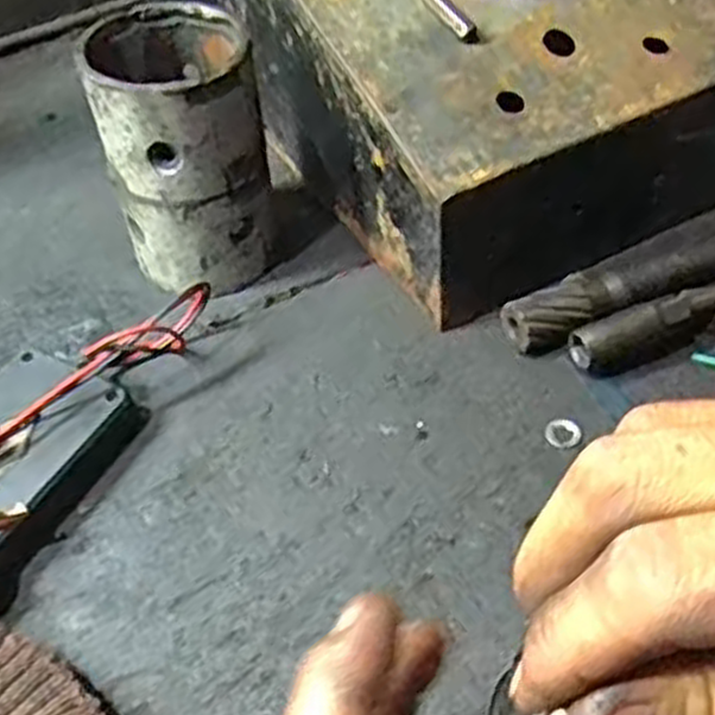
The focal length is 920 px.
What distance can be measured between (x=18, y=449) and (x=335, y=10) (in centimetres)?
21.8

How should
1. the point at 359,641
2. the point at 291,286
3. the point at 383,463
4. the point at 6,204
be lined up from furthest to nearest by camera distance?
1. the point at 6,204
2. the point at 291,286
3. the point at 383,463
4. the point at 359,641

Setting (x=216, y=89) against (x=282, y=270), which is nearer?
(x=216, y=89)

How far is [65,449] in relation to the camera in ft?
1.146

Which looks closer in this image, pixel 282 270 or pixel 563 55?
pixel 563 55

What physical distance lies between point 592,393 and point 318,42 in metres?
0.184

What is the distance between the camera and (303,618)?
12.65 inches

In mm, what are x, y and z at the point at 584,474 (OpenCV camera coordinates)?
(44, 23, 176)

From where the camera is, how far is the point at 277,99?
467 mm

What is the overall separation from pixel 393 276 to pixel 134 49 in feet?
0.478

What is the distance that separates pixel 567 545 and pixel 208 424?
0.221 m

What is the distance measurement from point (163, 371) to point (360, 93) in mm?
140

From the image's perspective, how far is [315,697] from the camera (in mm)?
176

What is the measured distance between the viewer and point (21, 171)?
19.89 inches

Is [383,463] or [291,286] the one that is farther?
[291,286]

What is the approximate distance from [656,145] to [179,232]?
0.230m

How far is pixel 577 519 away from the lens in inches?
6.91

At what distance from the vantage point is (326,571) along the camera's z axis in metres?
0.331

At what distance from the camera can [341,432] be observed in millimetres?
372

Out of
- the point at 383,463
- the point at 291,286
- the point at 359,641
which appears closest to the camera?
the point at 359,641

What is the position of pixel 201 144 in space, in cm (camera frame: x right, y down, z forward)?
(-6.1, -8.4, 37.1)

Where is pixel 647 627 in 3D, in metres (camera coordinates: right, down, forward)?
(0.051, 0.047, 0.158)

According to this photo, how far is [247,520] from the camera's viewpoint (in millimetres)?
346
